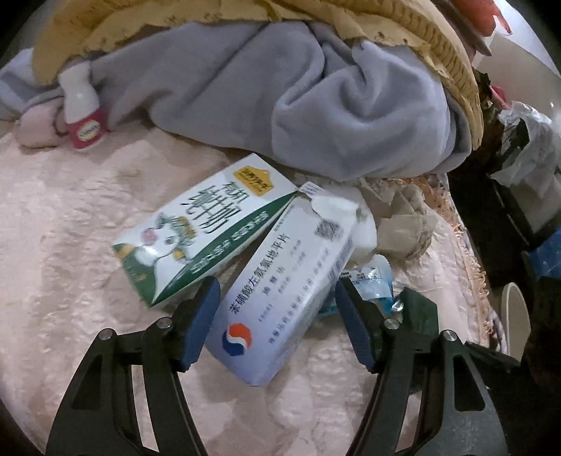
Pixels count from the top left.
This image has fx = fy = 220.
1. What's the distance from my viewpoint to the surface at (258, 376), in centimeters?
8.9
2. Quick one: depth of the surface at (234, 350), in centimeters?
9.6
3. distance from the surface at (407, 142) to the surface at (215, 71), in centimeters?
15.9
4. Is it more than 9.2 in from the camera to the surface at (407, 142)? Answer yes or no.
No
